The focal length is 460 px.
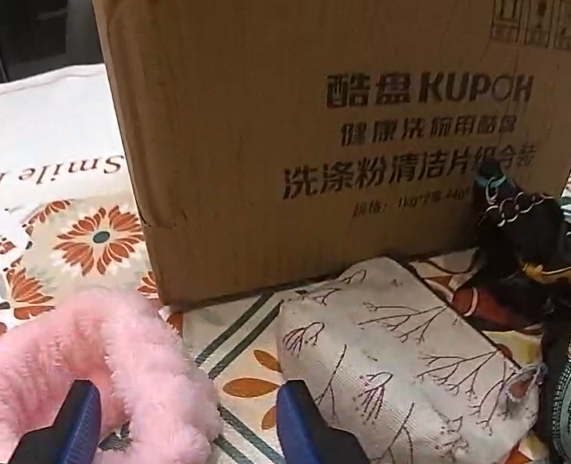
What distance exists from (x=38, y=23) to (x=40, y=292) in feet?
10.90

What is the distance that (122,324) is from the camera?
12.2cm

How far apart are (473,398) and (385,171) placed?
0.299 ft

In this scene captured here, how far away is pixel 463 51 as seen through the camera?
0.15 metres

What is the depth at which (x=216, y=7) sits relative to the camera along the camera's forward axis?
11.8 cm

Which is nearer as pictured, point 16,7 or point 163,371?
point 163,371

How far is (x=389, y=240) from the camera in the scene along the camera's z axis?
20.2 cm

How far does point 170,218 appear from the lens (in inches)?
6.16

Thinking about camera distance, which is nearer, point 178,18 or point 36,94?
point 178,18

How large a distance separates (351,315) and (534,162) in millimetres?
128

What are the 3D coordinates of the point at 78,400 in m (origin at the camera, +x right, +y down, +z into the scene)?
(-0.049, 0.040, 0.095)

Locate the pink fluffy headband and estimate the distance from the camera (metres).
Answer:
[151, 389], 0.108 metres

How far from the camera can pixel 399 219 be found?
0.641 ft

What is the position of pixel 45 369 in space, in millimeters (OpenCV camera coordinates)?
(-71, 41, 117)

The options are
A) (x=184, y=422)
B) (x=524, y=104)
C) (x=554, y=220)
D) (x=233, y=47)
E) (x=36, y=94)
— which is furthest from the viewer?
(x=36, y=94)

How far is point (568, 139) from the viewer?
203mm

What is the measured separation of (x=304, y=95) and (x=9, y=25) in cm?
347.1

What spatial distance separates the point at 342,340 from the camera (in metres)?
0.15
